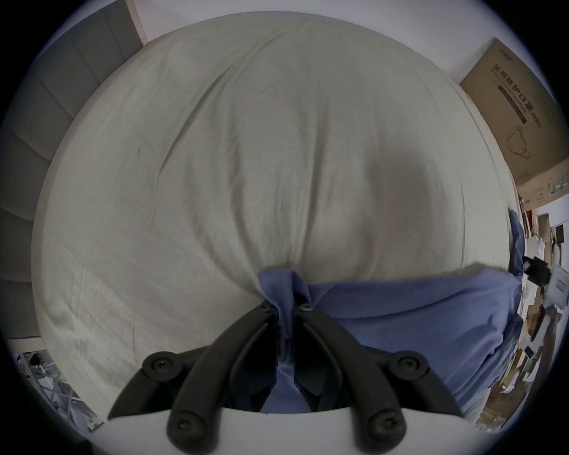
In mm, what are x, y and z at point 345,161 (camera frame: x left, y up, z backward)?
(-34, 38, -87)

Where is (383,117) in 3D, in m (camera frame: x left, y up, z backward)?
(-0.075, 0.084, -0.096)

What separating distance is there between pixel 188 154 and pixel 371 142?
0.364ft

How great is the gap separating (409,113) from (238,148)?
15.4cm

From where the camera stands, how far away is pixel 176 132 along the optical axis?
0.08 m

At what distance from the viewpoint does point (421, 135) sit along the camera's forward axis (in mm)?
97

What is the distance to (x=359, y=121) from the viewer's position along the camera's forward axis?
0.300 ft

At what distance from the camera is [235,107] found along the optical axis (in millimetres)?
88

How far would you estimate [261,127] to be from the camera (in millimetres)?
87

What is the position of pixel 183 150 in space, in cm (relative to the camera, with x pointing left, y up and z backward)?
(5.9, 4.5, -8.0)

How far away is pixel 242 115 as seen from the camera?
8.7 centimetres

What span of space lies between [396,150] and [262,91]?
10.2cm

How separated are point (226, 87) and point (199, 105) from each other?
0.03 metres

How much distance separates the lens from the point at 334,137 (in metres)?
0.09

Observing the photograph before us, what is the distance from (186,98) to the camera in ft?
0.29

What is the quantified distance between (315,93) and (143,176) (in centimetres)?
12.8

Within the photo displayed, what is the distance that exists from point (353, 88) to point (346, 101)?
27mm

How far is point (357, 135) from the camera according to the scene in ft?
0.29
